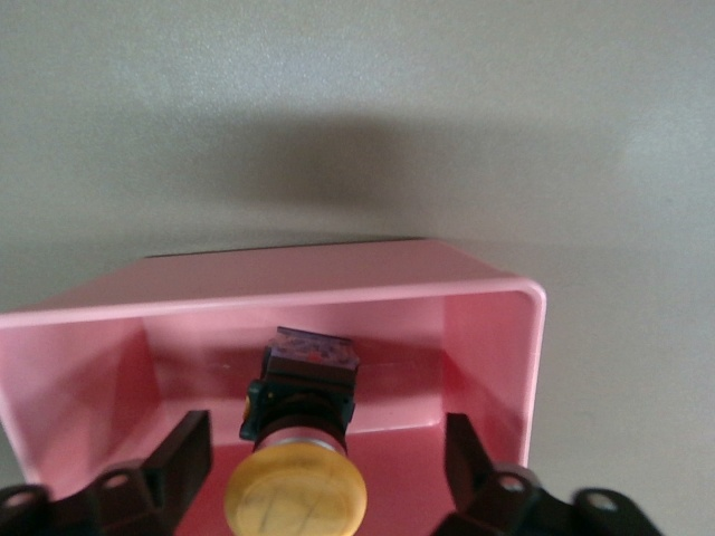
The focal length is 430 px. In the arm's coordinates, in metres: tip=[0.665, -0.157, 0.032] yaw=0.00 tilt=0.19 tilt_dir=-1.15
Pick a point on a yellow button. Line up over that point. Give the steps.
Yellow button: at (296, 496)
Going straight down, the gripper lands at: (329, 379)
Error right in the image ~ -0.010 m
Error up in the image ~ 0.016 m (measured parallel to the ground, though from here the point appears below the landing spot)
Image right, in the arm's axes = (cos(yaw), sin(yaw)) = (cos(0.00), sin(0.00)) = (1.000, 0.000)
Image up, in the arm's axes = (-sin(yaw), cos(yaw)) = (0.000, 1.000)
Move = error right * image right + error up * image up = -0.010 * (1.000, 0.000) + 0.016 * (0.000, 1.000) = (-0.010, 0.016) m
Goal = tip + move = (0.665, -0.157) + (-0.010, 0.016) = (0.655, -0.141) m
Distance to move = sqrt((-0.010)**2 + 0.016**2) = 0.019 m
Lined up before the move (within 0.02 m)? 0.019 < 0.02, so yes
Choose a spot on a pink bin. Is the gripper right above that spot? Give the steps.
Pink bin: at (335, 289)
Going straight down, the gripper lands at: (329, 379)
Error right in the image ~ 0.002 m
Error up in the image ~ 0.067 m
Image right, in the arm's axes = (cos(yaw), sin(yaw)) = (cos(0.00), sin(0.00)) = (1.000, 0.000)
Image up, in the arm's axes = (-sin(yaw), cos(yaw)) = (0.000, 1.000)
Move = error right * image right + error up * image up = 0.002 * (1.000, 0.000) + 0.067 * (0.000, 1.000) = (0.002, 0.067) m
Goal = tip + move = (0.665, -0.157) + (0.002, 0.067) = (0.667, -0.090) m
Distance to move = sqrt(0.002**2 + 0.067**2) = 0.067 m
Lined up (within 0.02 m)? 0.067 >= 0.02, so no
